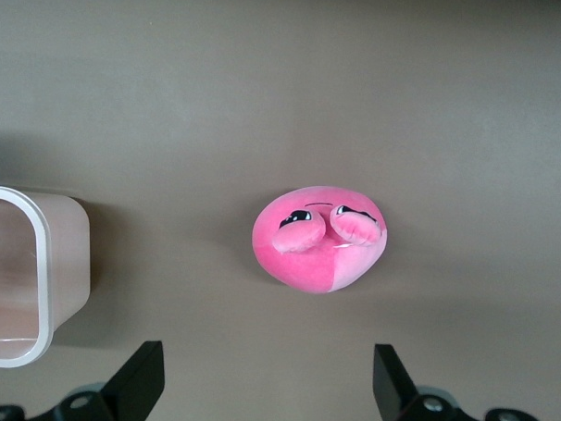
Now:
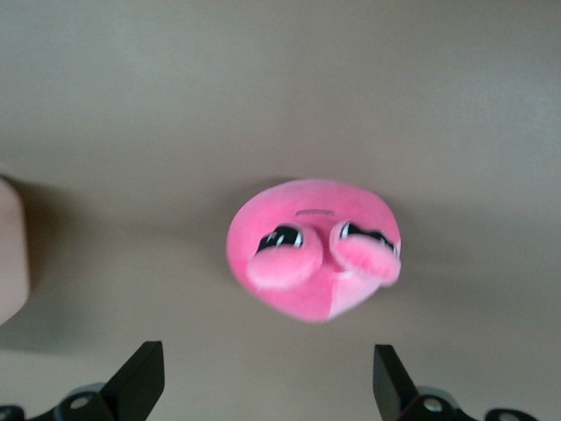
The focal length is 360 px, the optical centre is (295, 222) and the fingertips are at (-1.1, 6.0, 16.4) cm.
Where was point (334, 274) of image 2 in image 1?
[335, 246]
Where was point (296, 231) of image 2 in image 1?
[306, 212]
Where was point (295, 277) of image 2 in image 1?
[307, 239]
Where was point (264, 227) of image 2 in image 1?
[282, 216]
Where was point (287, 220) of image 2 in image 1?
[299, 209]
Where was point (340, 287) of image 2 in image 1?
[340, 255]
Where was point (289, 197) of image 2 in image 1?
[299, 196]
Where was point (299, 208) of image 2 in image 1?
[307, 202]
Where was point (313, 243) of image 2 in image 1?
[318, 218]
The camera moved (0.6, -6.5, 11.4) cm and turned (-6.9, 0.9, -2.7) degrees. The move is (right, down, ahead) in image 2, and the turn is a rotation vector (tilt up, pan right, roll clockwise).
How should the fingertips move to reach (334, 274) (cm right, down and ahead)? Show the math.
In image 1: (335, 246)
Lens distortion: small
With the camera's turn undone = (335, 246) rotated by (6.9, -0.9, 2.7) degrees = (329, 204)
Shift in y = 204 - 274 = -70 px
Pixels from centre = 204 - 222 = -18 px
Depth = (focal length · move down - pixels from centre · move ahead) / shift = (360 · (-6.5) - (-18) · 11.4) / (-70) = (-2340 - (-205.2)) / (-70) = -2134.8 / (-70) = 30.5 cm
Right of the camera = (x - centre x) · depth / focal length = (334 - 295) · 30.5 / 360 = 3.3 cm
Down from the camera = (y - centre y) · depth / focal length = (274 - 222) · 30.5 / 360 = 4.4 cm
Offset = (right, down, depth) - fingertips = (3.3, 4.4, 30.5) - (-1.1, 6.0, 16.4) = (4.4, -1.6, 14.1) cm
Would the fingertips close on that exact spot? no
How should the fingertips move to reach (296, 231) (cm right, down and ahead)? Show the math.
In image 1: (306, 212)
Lens distortion: small
With the camera's turn undone = (306, 212) rotated by (6.9, -0.9, 2.7) degrees = (302, 169)
Shift in y = 169 - 231 = -62 px
Pixels from centre = 169 - 222 = -53 px
Depth = (focal length · move down - pixels from centre · move ahead) / shift = (360 · (-6.5) - (-53) · 11.4) / (-62) = (-2340 - (-604.2)) / (-62) = -1735.8 / (-62) = 28.0 cm
Right of the camera = (x - centre x) · depth / focal length = (296 - 295) · 28.0 / 360 = 0.1 cm
Down from the camera = (y - centre y) · depth / focal length = (231 - 222) · 28.0 / 360 = 0.7 cm
Offset = (right, down, depth) - fingertips = (0.1, 0.7, 28.0) - (-1.1, 6.0, 16.4) = (1.2, -5.3, 11.6) cm
Would the fingertips close on that exact spot? no
